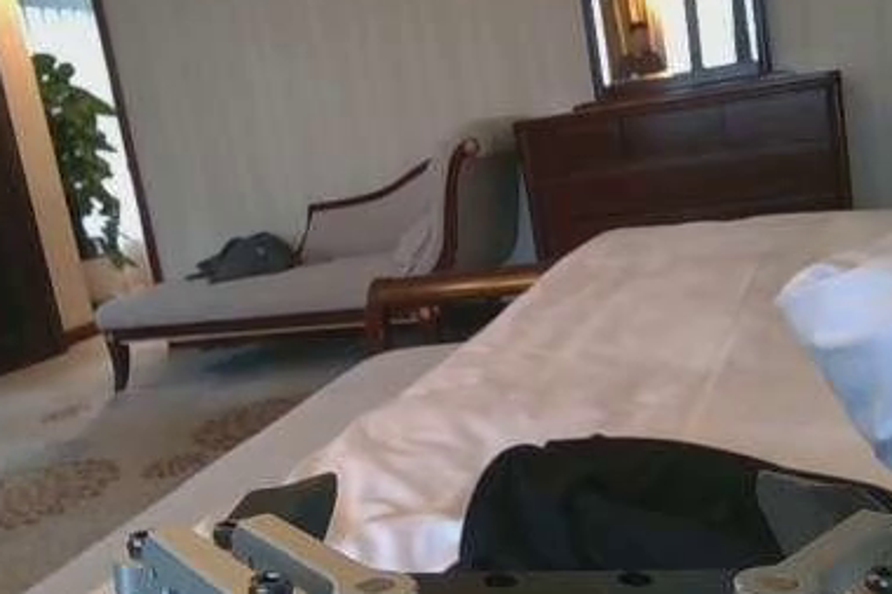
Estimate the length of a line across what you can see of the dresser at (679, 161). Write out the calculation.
Actual size: about 107.1 cm
Edges: (530, 187), (842, 134)
Size in pixels = sqrt((842 - 530)^2 + (187 - 134)^2) = 316 px
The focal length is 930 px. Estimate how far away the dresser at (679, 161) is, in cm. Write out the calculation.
Depth = focal length * actual size / size in pixels = 930 * 107.1 / 316 = 315.2 cm
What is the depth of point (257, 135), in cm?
411.1
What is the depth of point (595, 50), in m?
3.56
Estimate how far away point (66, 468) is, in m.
2.91
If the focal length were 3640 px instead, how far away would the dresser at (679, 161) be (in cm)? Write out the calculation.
Depth = focal length * actual size / size in pixels = 3640 * 107.1 / 316 = 1233.7 cm
